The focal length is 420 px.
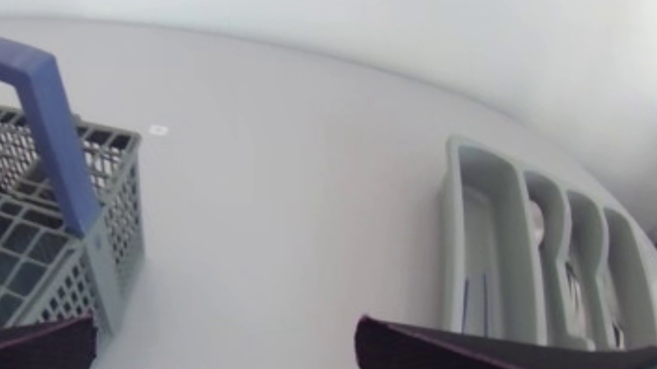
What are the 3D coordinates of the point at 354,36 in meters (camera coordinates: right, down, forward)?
(0.048, -0.229, 0.635)

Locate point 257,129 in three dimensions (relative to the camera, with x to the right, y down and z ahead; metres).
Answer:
(-0.077, -0.061, 0.462)

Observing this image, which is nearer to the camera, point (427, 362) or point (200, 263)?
point (427, 362)

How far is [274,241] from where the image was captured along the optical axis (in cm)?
35.3

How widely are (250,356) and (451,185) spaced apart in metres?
0.237

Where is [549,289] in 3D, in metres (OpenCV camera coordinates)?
(0.234, 0.099, 0.386)

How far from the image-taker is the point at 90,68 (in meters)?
0.492

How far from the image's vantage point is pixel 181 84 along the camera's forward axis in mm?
498

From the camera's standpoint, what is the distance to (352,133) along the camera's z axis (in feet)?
1.640

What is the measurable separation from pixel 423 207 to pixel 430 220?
0.059 ft

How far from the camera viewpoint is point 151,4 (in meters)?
0.602

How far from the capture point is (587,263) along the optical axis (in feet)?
1.370

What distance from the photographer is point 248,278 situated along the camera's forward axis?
0.320m

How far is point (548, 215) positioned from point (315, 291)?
0.952ft

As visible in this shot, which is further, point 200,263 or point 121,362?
point 200,263

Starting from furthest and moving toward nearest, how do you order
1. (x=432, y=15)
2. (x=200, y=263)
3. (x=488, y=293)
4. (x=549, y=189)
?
(x=432, y=15)
(x=549, y=189)
(x=488, y=293)
(x=200, y=263)

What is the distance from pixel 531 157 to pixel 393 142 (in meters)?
0.243

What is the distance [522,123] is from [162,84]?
0.596 m

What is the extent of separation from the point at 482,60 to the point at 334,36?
0.801 feet

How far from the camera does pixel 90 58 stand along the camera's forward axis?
50.9cm

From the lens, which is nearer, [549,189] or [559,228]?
[559,228]

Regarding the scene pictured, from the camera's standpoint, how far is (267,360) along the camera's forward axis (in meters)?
0.275

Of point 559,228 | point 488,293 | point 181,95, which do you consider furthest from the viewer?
point 181,95
